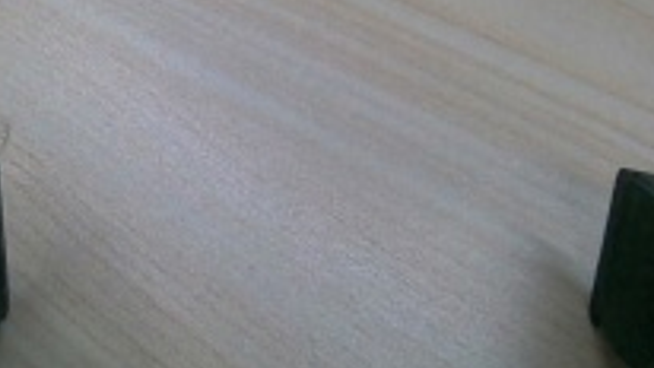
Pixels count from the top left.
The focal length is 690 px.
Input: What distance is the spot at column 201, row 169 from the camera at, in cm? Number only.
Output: 11.0
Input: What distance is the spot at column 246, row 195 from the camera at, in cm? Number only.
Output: 11.0
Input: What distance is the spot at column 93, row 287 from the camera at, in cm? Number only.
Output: 10.0
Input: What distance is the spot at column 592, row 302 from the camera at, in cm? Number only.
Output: 10.7
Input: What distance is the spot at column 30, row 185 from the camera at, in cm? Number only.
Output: 10.6
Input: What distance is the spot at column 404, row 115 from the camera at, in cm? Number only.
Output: 12.0
